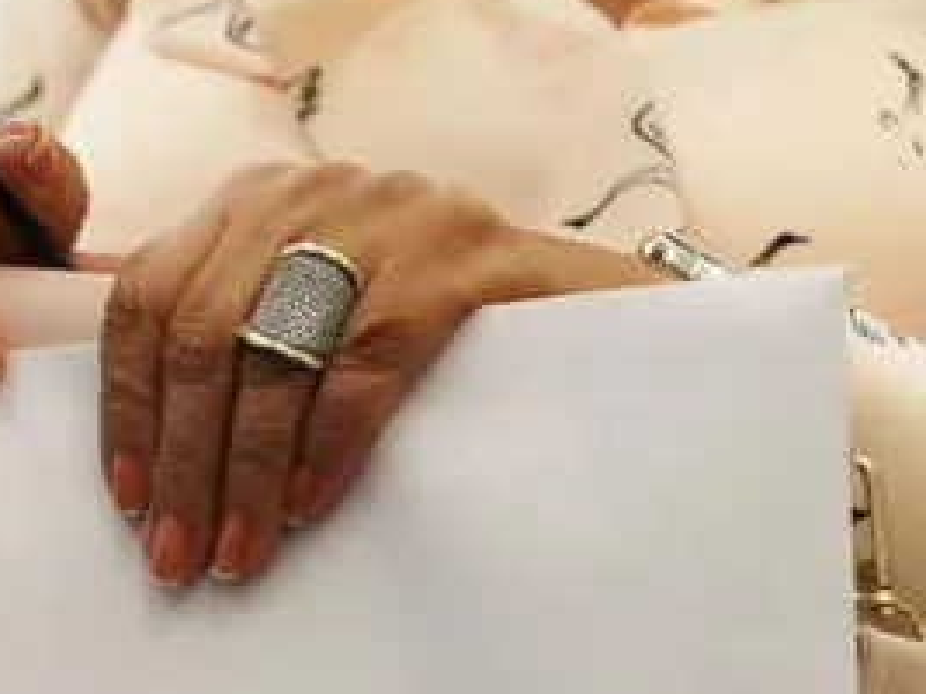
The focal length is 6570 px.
> What's the range from the camera to the purse clasp at (879, 560)? Answer in a sentence.
In this image, the depth of the purse clasp at (879, 560) is roughly 146cm.
> Let me know whether pixel (407, 529) is farther from the camera than 100cm.
Yes
> the depth at pixel (615, 171)? Answer in a sentence.
The depth at pixel (615, 171) is 161cm.
> camera to pixel (476, 234) distance pls
Answer in a sentence.
The range from the camera to pixel (476, 234) is 146cm.
> What's the distance to pixel (813, 102) from the camera position? Answer in a sentence.
Pixel (813, 102) is at a depth of 160cm.
> Distance, pixel (813, 102) to the purse clasp at (879, 560)? Answer in a sentence.
distance from pixel (813, 102) to the purse clasp at (879, 560) is roughly 18cm
